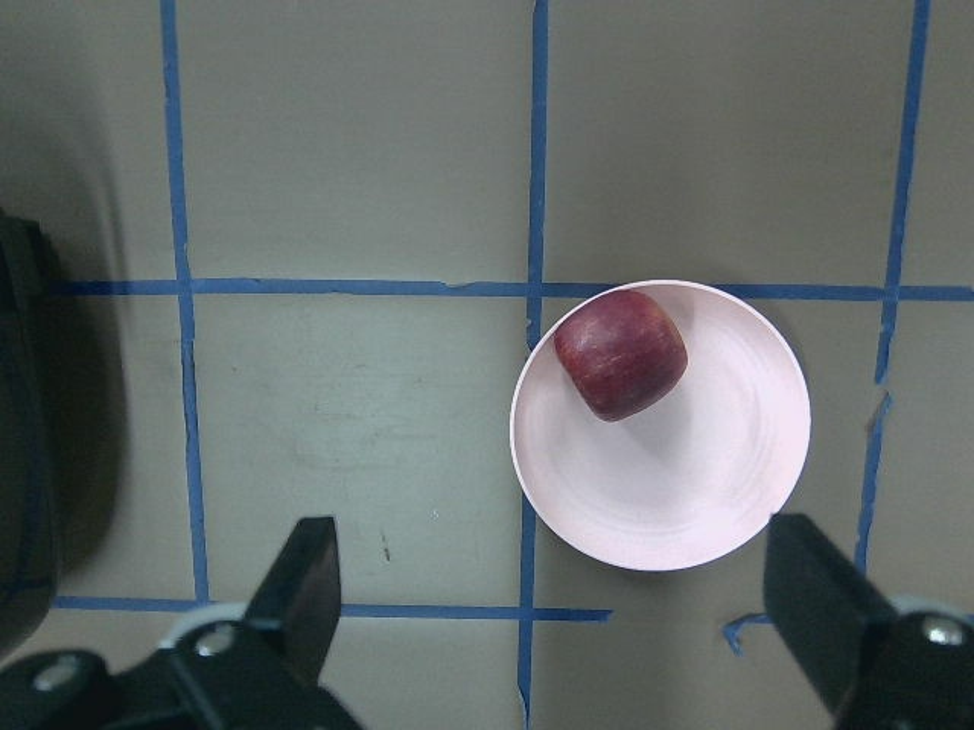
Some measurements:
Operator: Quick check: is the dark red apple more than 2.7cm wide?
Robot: yes
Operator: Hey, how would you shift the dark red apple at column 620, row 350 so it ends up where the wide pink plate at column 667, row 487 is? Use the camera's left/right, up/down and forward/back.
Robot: right by 4.8cm, down by 9.4cm, forward by 8.9cm
